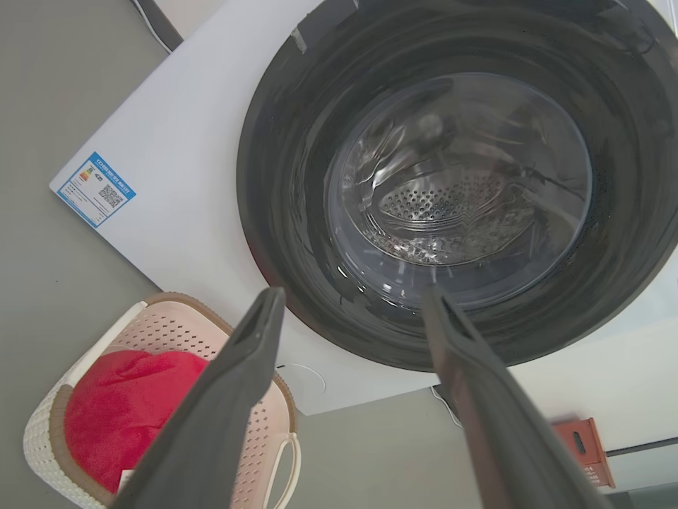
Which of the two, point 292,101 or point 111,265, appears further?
point 111,265

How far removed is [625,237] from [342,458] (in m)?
0.788

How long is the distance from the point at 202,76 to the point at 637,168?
1.619 feet

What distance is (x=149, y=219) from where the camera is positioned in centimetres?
53.6

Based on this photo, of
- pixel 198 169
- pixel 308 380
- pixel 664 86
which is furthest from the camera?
pixel 308 380

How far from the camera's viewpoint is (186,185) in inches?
19.31

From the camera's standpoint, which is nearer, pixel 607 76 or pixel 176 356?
pixel 607 76

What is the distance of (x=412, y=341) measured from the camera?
53.9 cm

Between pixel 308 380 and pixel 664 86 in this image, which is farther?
pixel 308 380

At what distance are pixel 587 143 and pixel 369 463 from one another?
0.926 meters

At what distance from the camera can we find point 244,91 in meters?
0.410

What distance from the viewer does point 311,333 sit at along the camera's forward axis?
0.613 metres

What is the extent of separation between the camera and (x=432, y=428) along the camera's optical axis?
1324mm

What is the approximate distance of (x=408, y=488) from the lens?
102.7 centimetres

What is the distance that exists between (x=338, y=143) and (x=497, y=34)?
0.200 metres

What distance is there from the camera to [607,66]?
31.7cm

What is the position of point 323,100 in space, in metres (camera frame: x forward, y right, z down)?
(0.390, -0.016, -0.171)

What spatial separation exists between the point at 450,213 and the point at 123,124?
1.477 feet

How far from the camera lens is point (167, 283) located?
0.603 meters

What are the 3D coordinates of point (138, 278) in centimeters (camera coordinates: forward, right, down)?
(62.0, -35.0, 4.3)

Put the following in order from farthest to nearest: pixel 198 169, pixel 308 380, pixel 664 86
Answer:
1. pixel 308 380
2. pixel 198 169
3. pixel 664 86

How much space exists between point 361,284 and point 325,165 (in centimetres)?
18.5

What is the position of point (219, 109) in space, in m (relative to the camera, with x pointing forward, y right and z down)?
(0.426, -0.141, -0.173)
